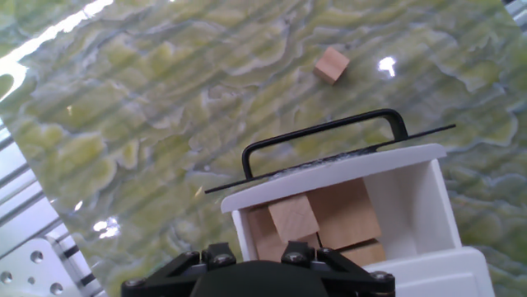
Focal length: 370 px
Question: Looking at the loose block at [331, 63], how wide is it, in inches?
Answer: 1.2 inches.

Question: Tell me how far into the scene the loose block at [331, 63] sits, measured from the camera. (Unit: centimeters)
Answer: 43.7 centimeters.

